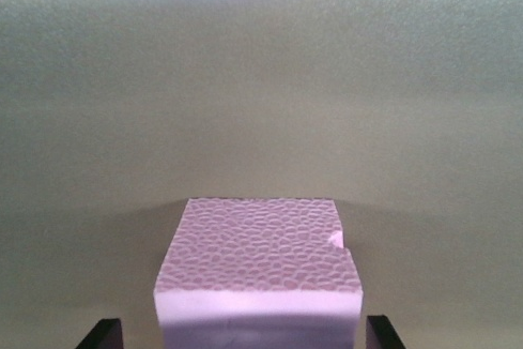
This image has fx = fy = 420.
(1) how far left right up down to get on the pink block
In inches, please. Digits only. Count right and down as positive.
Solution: [0.3, -0.9]
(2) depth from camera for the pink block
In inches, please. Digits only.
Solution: 4.7
